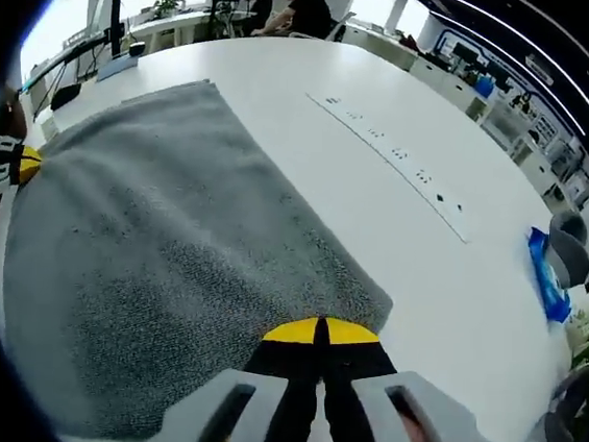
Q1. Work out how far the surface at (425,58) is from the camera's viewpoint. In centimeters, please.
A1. Estimated at 165.8 cm.

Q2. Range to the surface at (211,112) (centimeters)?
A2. The surface at (211,112) sits about 20.9 cm away.

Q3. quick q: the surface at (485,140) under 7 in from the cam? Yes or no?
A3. no

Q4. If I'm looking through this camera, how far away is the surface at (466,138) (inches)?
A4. The camera is 14.2 in from the surface at (466,138).

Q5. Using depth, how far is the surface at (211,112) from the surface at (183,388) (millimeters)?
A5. Estimated: 246 mm.

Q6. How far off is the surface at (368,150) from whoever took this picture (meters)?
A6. About 0.226 m.

